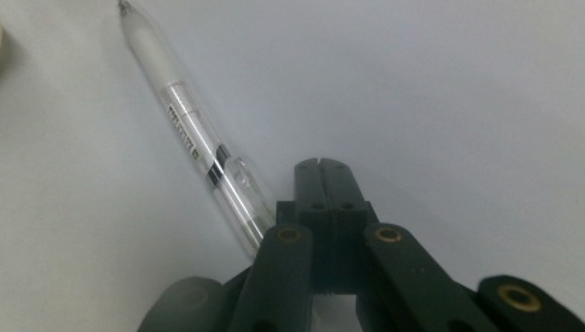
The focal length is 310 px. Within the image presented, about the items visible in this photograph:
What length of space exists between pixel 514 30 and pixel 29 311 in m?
0.23

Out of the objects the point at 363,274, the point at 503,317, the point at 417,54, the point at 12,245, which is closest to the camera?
the point at 503,317

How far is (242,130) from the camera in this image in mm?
119

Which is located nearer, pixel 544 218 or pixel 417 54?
pixel 544 218

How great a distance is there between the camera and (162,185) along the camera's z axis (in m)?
0.11

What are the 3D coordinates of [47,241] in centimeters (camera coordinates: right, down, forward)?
(-7.9, 2.4, 9.8)

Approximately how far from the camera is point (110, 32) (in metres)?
0.13

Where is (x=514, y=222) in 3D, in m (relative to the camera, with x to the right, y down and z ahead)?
(0.083, 0.021, 0.115)

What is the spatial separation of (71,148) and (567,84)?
21.1 centimetres

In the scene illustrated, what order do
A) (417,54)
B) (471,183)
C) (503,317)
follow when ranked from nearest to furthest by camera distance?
(503,317), (471,183), (417,54)

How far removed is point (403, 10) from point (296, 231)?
0.13 metres

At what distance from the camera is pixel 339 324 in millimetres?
82

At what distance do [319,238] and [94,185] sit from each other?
0.08 meters

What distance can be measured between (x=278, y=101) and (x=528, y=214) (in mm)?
106

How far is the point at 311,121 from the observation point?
0.404 feet

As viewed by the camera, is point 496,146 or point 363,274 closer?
point 363,274

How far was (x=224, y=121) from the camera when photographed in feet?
0.39

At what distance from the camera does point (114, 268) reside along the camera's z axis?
0.10m

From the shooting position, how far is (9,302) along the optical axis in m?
0.09

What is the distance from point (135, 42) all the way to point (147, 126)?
41mm

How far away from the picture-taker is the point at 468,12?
0.507ft

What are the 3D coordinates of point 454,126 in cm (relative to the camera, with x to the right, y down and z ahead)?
(6.8, -1.7, 12.9)

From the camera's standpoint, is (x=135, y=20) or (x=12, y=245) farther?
(x=135, y=20)
